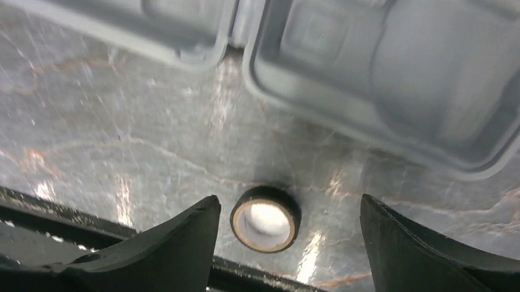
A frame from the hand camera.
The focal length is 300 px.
The sideways correction needed to align the end effector with the tape roll located at (266,214) is 14mm to the left.
Measured from the camera, the tape roll located at (266,214) is 178mm away.
